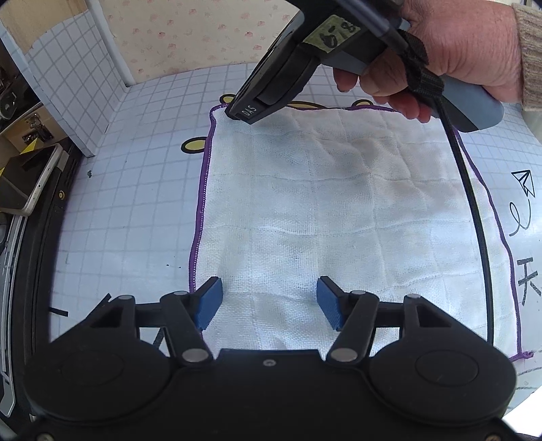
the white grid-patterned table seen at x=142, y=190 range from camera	8.2 inches
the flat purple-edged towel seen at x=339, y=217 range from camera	7.4 inches
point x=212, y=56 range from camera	10.9 inches
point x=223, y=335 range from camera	6.1 inches
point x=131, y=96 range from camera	11.0 inches
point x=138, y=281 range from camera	6.8 inches
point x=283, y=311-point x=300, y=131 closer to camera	point x=283, y=311
